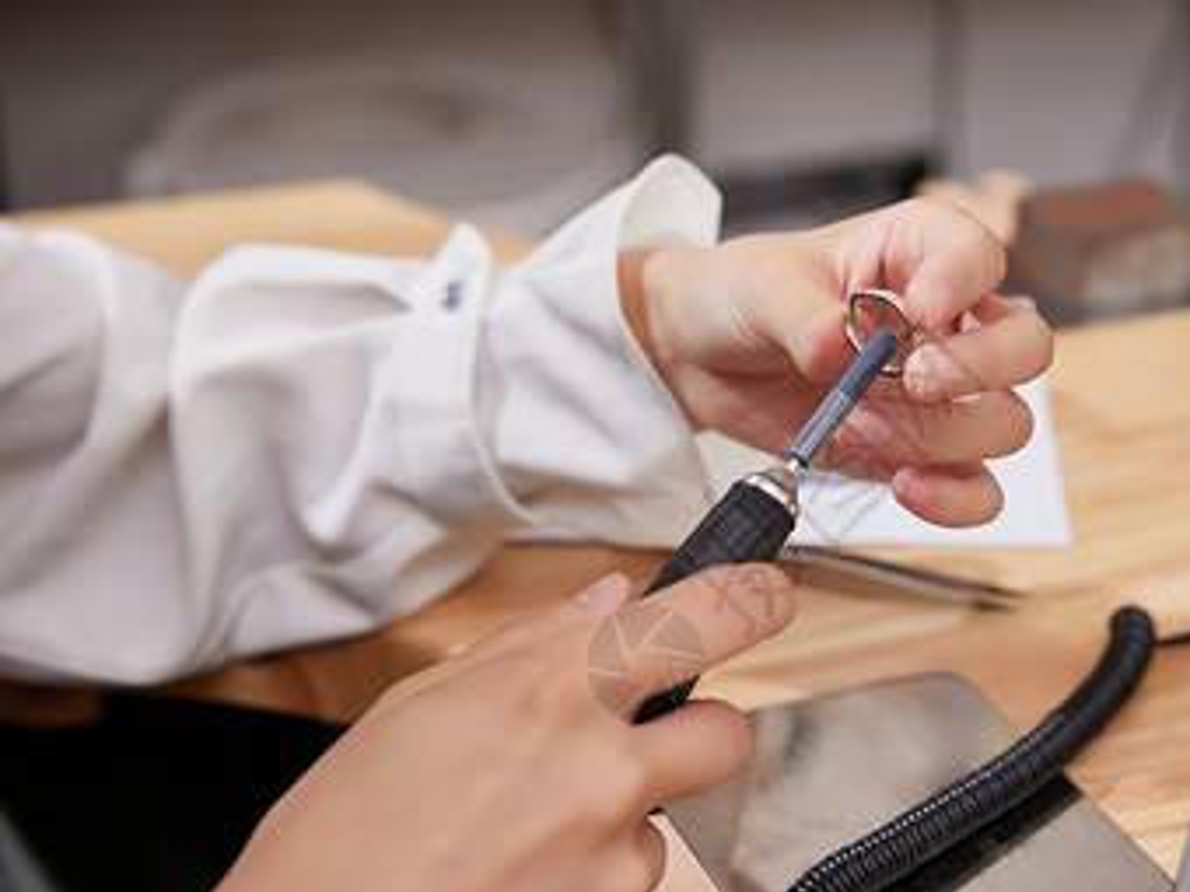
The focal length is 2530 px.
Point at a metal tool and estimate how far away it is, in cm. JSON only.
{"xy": [771, 487], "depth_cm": 61.6}
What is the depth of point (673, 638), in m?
0.580
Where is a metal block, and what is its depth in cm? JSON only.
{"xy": [873, 785], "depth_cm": 69.3}
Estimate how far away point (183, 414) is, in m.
0.803
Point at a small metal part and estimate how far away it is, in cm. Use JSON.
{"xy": [841, 397], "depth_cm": 64.4}
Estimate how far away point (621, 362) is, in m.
0.789
